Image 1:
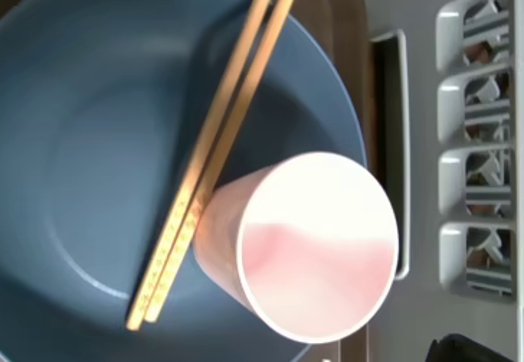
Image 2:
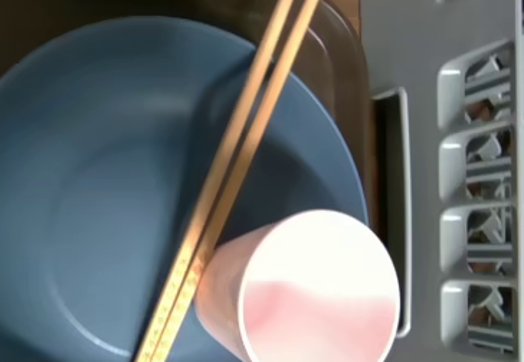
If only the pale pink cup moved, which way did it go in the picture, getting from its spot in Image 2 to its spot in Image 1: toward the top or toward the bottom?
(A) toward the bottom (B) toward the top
(B) toward the top
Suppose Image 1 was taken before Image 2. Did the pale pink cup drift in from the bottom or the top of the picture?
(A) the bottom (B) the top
(B) the top
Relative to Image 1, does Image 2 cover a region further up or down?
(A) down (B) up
(B) up
